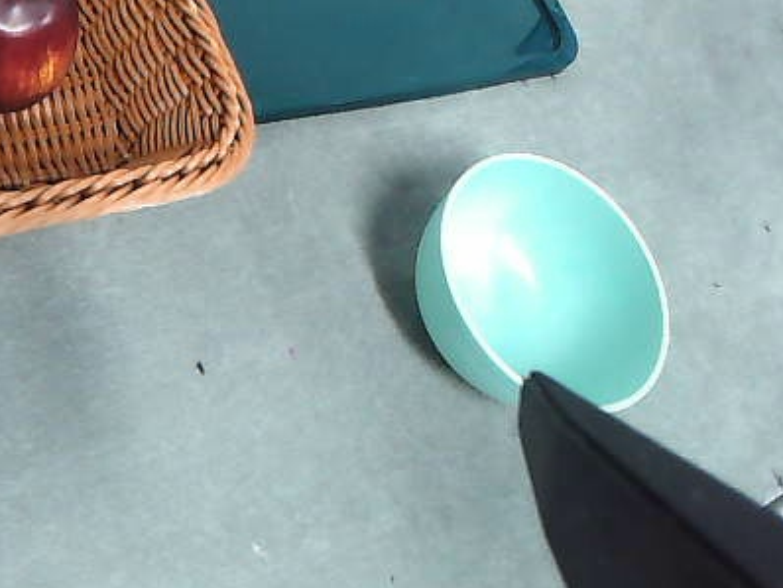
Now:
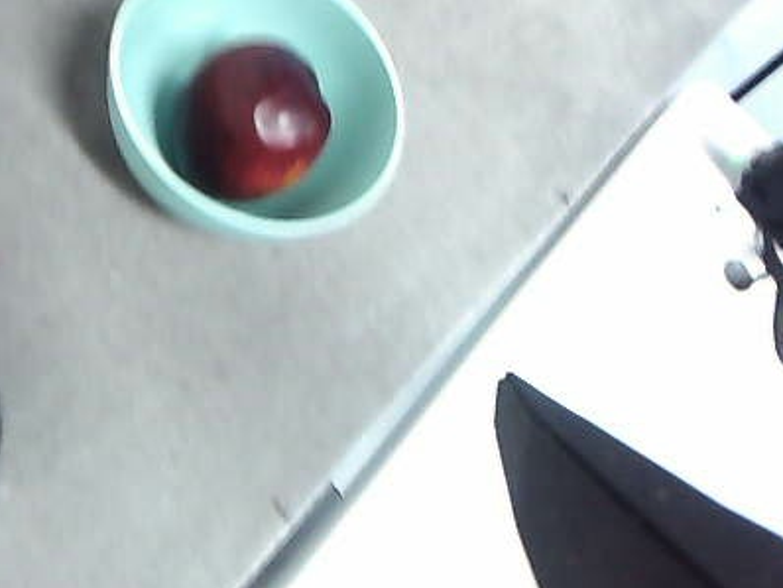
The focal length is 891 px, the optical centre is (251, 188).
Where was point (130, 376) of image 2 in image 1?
[374, 491]
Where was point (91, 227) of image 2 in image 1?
[370, 352]
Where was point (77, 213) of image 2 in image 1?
[362, 336]
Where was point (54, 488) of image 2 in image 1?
[294, 562]
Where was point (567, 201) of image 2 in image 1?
[782, 484]
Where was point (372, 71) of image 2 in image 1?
[644, 300]
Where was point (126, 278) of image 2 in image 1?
[388, 405]
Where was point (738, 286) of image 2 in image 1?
out of view
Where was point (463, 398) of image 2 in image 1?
out of view
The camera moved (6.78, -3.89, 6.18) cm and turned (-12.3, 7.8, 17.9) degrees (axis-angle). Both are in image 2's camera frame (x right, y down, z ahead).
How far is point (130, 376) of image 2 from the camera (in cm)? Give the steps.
Same point in image 1: (374, 491)
Lens distortion: small
With the camera's turn undone = (374, 491) rotated by (12.3, -7.8, -17.9) degrees = (304, 259)
Disparity in x = 304 - 130 = 174 px
Pixels from centre = 304 - 251 = 53 px
Depth = (focal length * move right - pixels from centre * move ahead) / disparity = (891 * 6.78 - 53 * 6.18) / 174 = (6040.98 - 327.54) / 174 = 5713.44 / 174 = 32.8 cm
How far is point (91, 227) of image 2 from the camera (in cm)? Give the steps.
Same point in image 1: (370, 352)
Lens distortion: small
With the camera's turn undone = (370, 352) rotated by (12.3, -7.8, -17.9) degrees = (263, 136)
Disparity in x = 263 - 91 = 172 px
Pixels from centre = 263 - 251 = 12 px
Depth = (focal length * move right - pixels from centre * move ahead) / disparity = (891 * 6.78 - 12 * 6.18) / 172 = (6040.98 - 74.16) / 172 = 5966.82 / 172 = 34.7 cm
